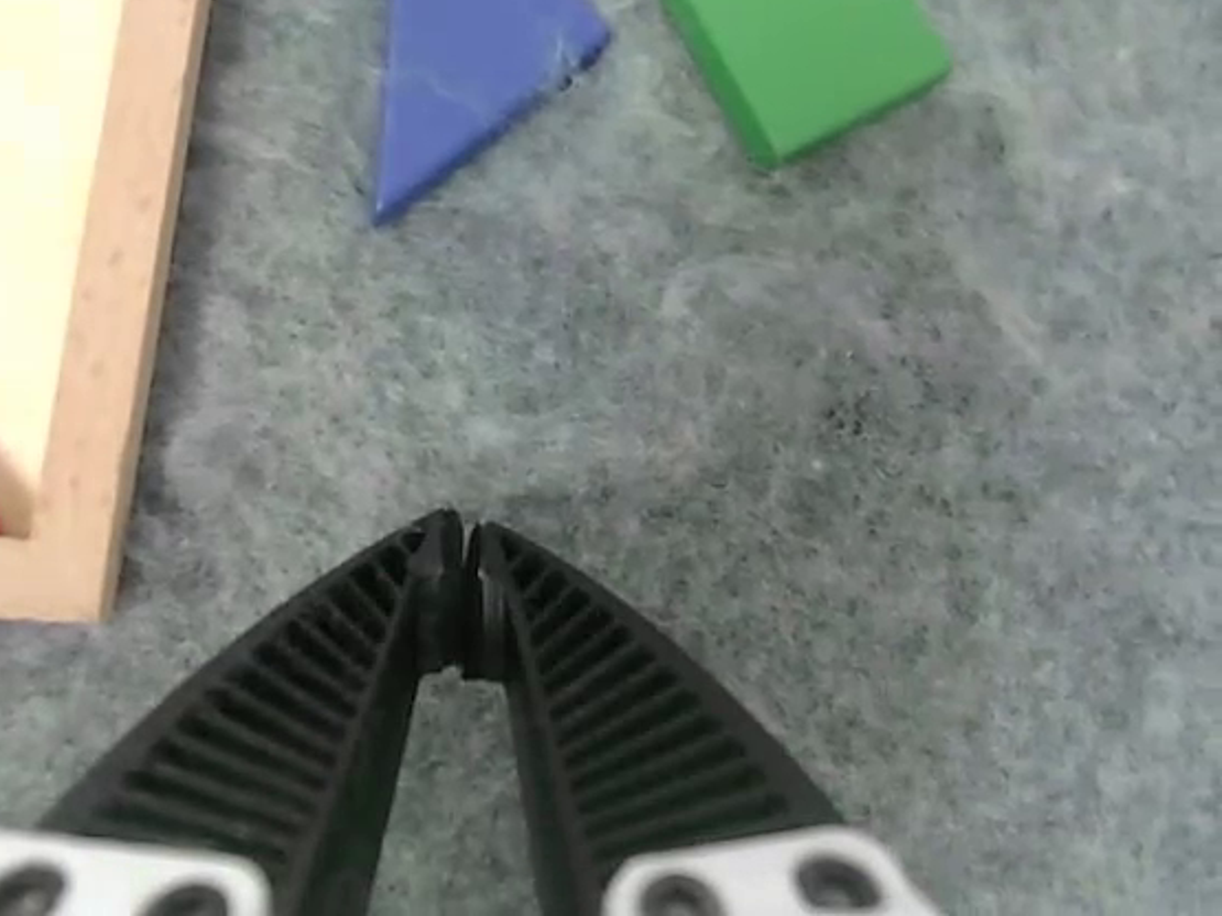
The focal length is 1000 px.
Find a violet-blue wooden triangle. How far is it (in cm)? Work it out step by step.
Location: (465, 23)
Edge pixels: (387, 39), (598, 55)
Size in the image = √((598 - 387)² + (55 - 39)²) = 212 px
Real size ≈ 3.4 cm
Distance from the camera = focal length × real size / size in the image = 1000 × 3.4 / 212 = 16.0 cm
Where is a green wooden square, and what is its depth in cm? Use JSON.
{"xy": [804, 18], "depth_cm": 16.5}
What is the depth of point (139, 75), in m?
0.14
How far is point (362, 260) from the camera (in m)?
0.15
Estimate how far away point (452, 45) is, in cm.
15.5
